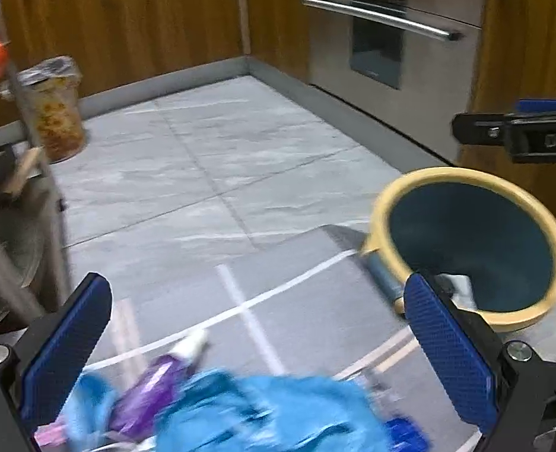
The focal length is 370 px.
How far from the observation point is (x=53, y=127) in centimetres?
96.1

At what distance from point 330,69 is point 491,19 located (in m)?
0.57

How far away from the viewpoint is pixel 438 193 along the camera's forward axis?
47.9cm

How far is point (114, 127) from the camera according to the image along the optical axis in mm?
1206

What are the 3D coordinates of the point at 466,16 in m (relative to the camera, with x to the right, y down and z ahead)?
(0.370, -0.382, 0.544)

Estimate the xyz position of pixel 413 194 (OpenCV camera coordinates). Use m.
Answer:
(0.182, -0.038, 0.466)

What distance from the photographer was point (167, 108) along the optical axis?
1306mm

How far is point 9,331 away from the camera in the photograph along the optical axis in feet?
1.14

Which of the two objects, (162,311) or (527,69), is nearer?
(162,311)

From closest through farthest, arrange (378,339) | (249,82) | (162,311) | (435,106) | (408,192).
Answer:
1. (378,339)
2. (162,311)
3. (408,192)
4. (435,106)
5. (249,82)

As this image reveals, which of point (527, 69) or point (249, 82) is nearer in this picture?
point (527, 69)

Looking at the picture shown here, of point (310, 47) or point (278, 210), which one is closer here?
point (278, 210)

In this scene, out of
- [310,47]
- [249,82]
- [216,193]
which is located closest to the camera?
[216,193]

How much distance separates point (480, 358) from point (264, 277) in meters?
0.33

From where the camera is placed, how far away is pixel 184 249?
75.3 cm

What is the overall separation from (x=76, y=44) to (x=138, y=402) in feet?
4.25

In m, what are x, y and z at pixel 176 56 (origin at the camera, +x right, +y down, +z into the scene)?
(-0.404, -0.671, 1.307)

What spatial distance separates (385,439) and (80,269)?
2.291ft

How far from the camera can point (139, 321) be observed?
0.35 meters

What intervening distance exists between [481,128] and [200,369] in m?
0.30

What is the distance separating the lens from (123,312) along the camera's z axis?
0.36 metres

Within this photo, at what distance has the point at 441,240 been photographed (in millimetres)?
527

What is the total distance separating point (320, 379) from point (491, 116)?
20.5 centimetres
